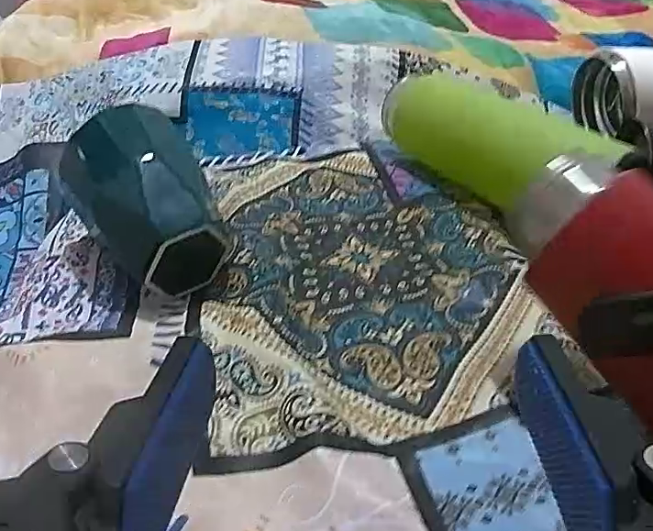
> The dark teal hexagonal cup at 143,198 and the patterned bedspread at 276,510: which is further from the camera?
dark teal hexagonal cup
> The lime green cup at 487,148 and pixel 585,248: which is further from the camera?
lime green cup at 487,148
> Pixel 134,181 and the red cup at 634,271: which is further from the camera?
pixel 134,181
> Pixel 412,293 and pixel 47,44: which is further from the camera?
pixel 47,44
